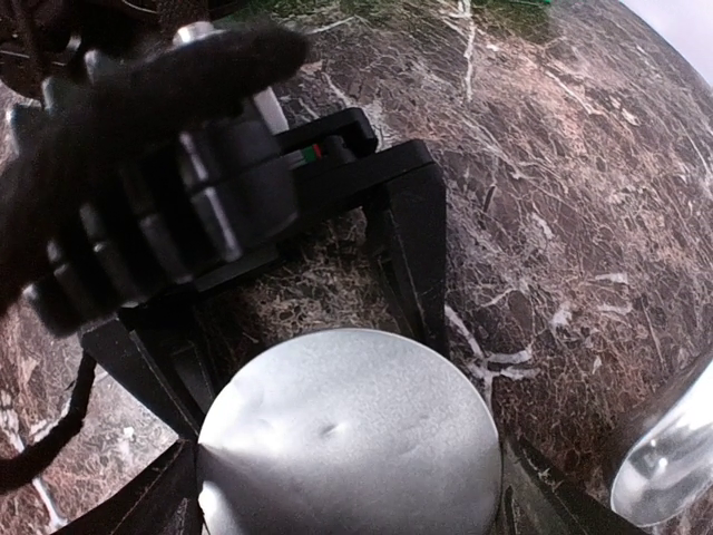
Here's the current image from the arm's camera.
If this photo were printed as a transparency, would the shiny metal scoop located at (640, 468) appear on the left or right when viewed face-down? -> left
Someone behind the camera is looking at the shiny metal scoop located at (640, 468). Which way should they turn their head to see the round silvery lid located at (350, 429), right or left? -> left
